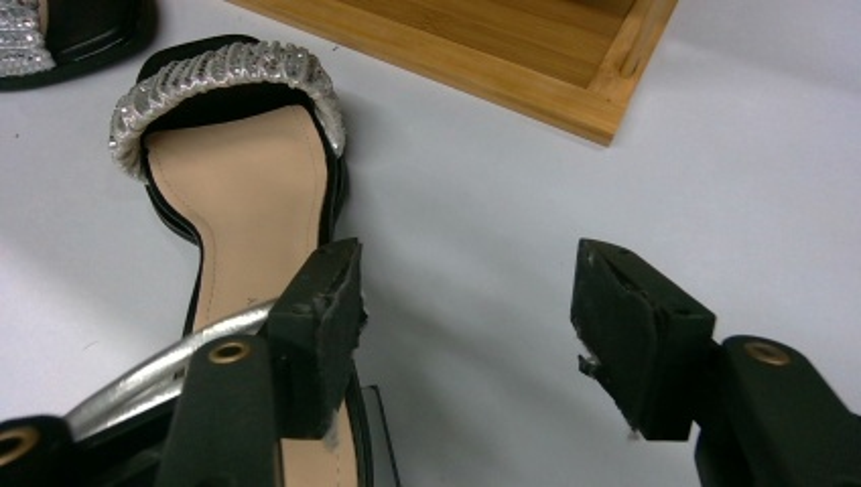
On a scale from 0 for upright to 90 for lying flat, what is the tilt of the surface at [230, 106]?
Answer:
About 13 degrees
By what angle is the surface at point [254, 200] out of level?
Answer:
About 15 degrees
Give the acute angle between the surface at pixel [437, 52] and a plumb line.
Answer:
About 86 degrees
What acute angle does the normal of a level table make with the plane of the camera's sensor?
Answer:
About 65 degrees
